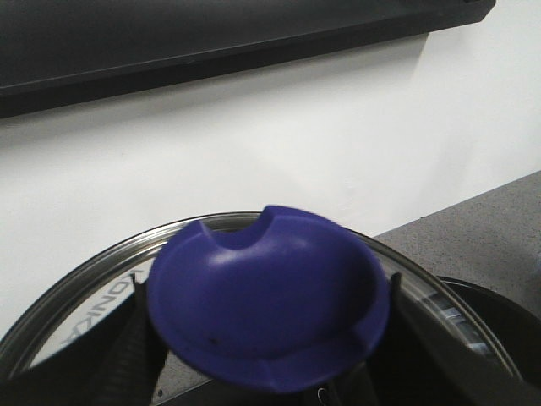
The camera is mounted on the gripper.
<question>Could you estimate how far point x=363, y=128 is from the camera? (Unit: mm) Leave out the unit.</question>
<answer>506</answer>
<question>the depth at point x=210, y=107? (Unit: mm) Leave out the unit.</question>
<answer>400</answer>
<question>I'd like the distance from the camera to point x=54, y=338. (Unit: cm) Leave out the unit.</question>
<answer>8</answer>
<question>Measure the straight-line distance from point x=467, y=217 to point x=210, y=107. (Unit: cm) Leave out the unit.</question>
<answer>45</answer>
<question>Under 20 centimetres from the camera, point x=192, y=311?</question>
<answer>Yes</answer>
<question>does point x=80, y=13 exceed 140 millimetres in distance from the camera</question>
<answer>Yes</answer>
